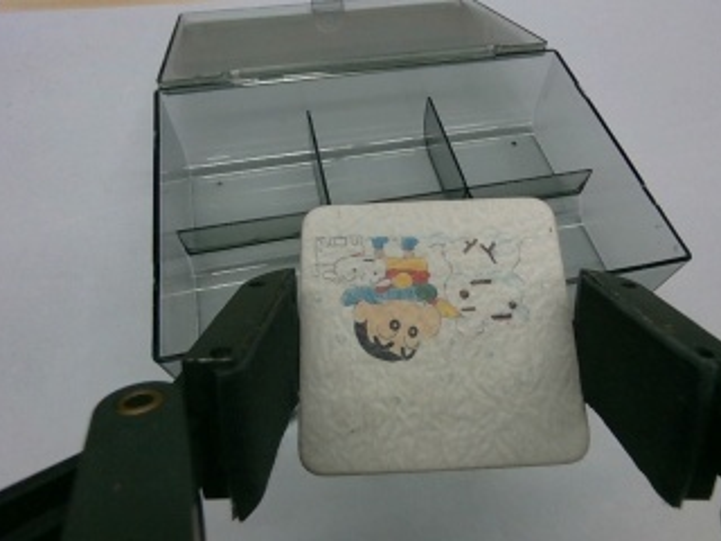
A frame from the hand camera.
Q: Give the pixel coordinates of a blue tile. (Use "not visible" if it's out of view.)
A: not visible
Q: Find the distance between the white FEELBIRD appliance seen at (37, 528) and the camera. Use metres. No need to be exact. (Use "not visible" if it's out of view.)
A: not visible
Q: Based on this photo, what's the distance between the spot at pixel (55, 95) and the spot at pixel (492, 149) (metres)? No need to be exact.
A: ~0.23m
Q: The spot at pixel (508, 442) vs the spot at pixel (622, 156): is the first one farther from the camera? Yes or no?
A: no
